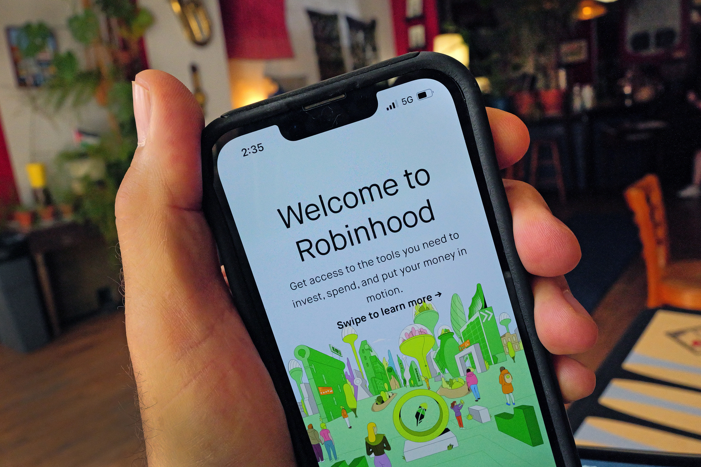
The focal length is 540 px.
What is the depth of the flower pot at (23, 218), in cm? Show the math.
Opposite edges: (23, 208), (23, 228)
Physical size ≈ 15.1 cm
Size in the image = 228 − 208 = 20 px
Distance = focal length × physical size / size in the image = 540 × 15.1 / 20 = 407.7 cm
